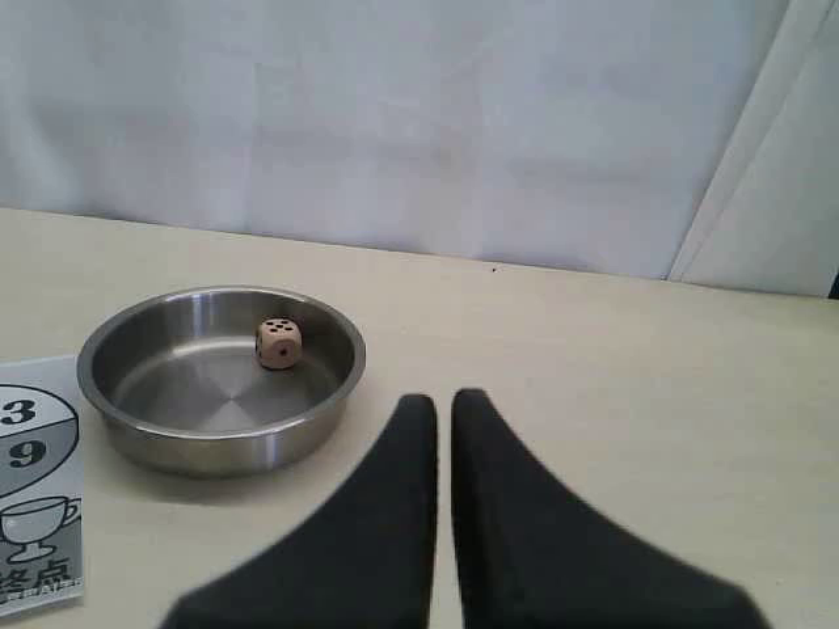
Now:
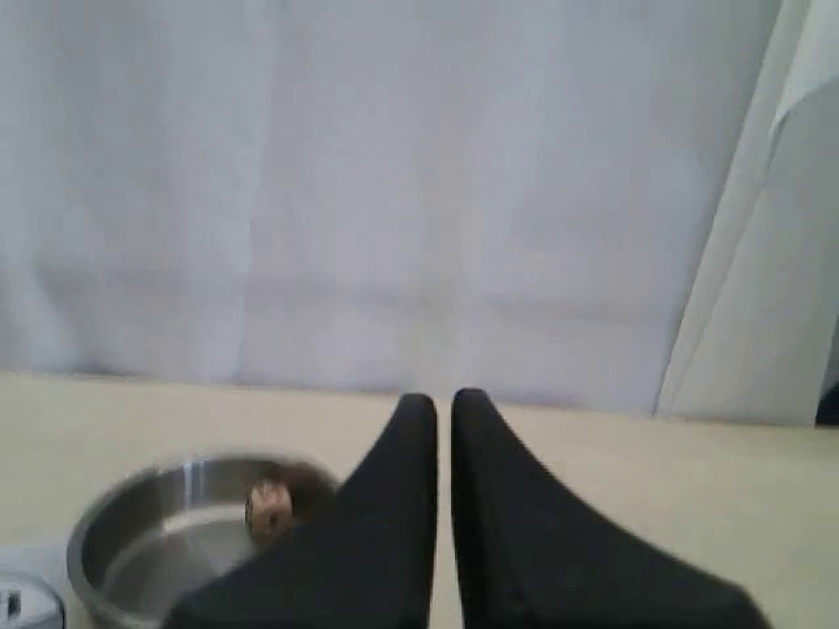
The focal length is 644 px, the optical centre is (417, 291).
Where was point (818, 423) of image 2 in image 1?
[830, 296]
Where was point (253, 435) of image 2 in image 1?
[261, 278]
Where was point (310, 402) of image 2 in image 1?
[318, 251]
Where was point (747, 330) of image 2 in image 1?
[776, 196]
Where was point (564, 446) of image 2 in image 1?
[575, 303]
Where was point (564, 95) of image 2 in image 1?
out of view
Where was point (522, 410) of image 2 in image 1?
[532, 271]
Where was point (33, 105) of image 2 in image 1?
out of view
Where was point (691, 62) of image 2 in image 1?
out of view
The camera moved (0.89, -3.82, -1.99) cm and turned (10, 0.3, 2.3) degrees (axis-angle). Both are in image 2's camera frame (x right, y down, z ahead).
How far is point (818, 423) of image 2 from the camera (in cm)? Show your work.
Same point in image 1: (830, 296)
Lens distortion: small
With the camera's turn undone = (830, 296) rotated by (-10, -0.3, -2.3) degrees = (833, 393)
Shift in y = 393 - 423 = -30 px
Pixels from centre = 393 - 291 = 102 px
Depth = (focal length * move down - pixels from centre * move ahead) / shift = (644 * (-3.82) - 102 * (-1.99)) / (-30) = (-2460.08 - (-202.98)) / (-30) = -2257.1 / (-30) = 75.2 cm
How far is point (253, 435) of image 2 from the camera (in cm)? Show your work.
Same point in image 1: (261, 278)
Lens distortion: small
With the camera's turn undone = (261, 278) rotated by (-10, -0.3, -2.3) degrees = (257, 398)
Shift in y = 398 - 435 = -37 px
Pixels from centre = 398 - 291 = 107 px
Depth = (focal length * move down - pixels from centre * move ahead) / shift = (644 * (-3.82) - 107 * (-1.99)) / (-37) = (-2460.08 - (-212.93)) / (-37) = -2247.15 / (-37) = 60.7 cm
